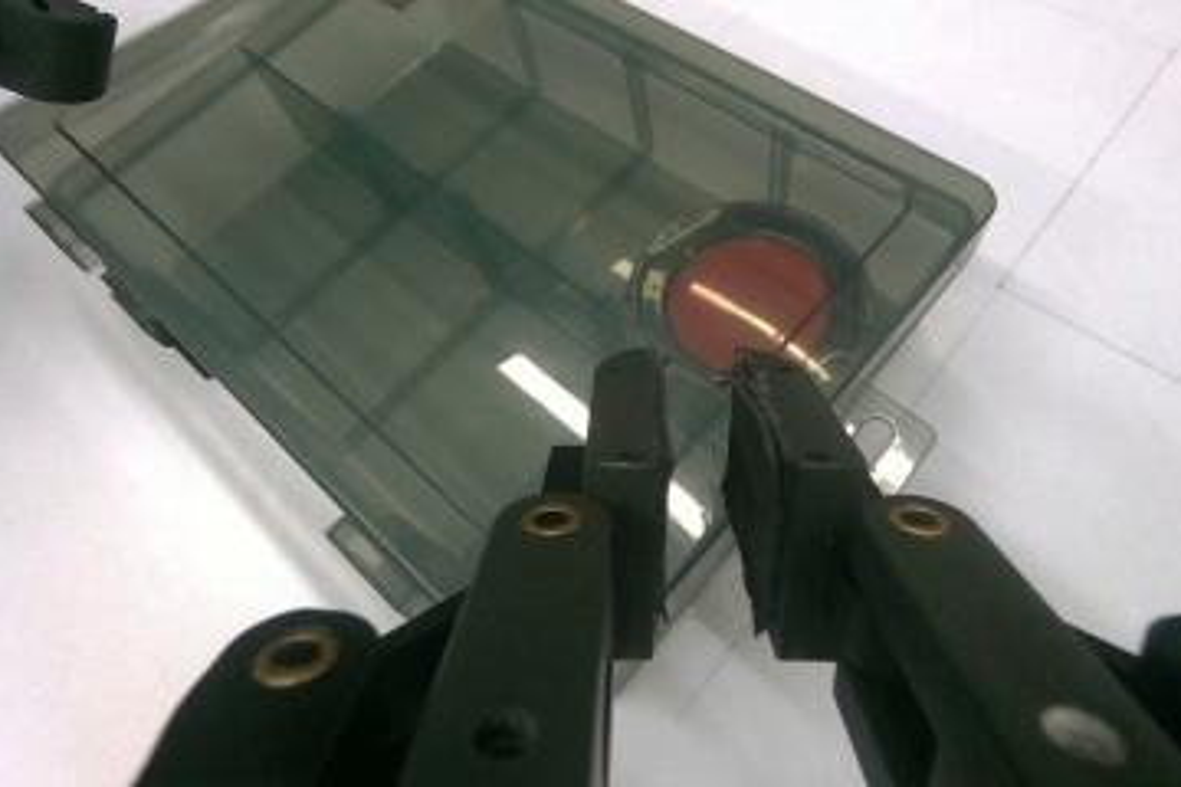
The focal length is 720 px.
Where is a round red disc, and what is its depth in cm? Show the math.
Pixel: (749, 290)
Endpoints: (671, 321), (826, 279)
Size in pixels = √((826 - 671)² + (321 - 279)²) = 161 px
True size ≈ 4.0 cm
Depth = focal length · true size / size in pixels = 720 · 4.0 / 161 = 17.9 cm
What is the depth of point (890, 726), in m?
0.066
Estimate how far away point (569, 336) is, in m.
0.194
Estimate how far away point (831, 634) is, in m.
0.082
